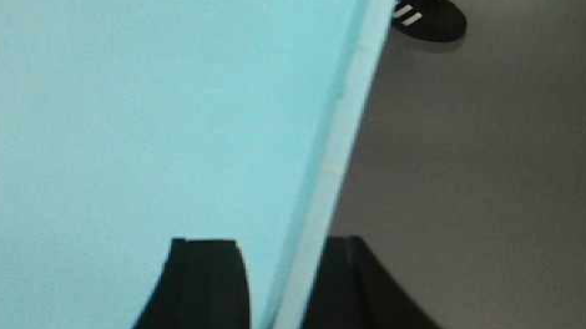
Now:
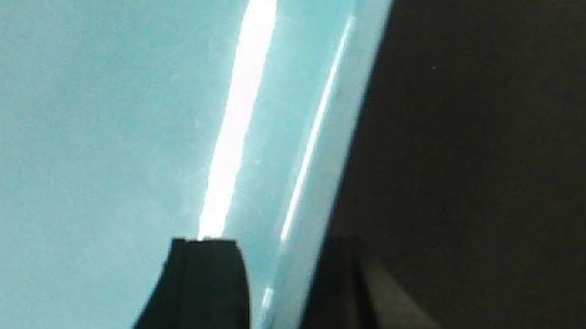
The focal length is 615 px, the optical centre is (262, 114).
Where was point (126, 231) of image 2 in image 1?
[118, 218]
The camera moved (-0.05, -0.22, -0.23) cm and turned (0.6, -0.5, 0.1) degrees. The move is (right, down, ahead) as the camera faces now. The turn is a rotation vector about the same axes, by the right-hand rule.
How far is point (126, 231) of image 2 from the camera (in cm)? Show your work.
Match in image 1: (118, 218)
Lens distortion: small
Without the rotation = (118, 218) rotated by (-0.6, 0.5, -0.1) degrees = (124, 225)
Parallax in y = 225 - 231 = -6 px, too small to triangulate
Estimated depth ≈ 21.1 cm
